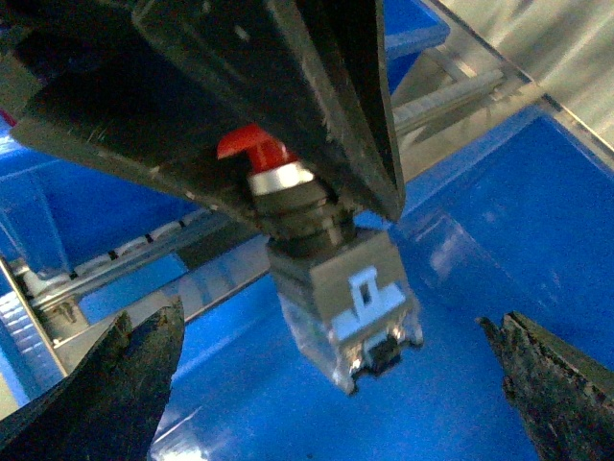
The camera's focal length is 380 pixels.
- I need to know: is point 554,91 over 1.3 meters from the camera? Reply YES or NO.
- NO.
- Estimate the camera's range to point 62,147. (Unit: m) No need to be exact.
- Depth: 0.09 meters.
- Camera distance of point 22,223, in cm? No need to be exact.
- Maybe 25 centimeters.
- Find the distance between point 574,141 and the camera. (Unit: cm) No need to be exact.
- About 37 centimeters.
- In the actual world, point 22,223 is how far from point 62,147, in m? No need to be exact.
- Close to 0.21 meters.
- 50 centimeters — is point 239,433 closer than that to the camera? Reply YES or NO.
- YES.
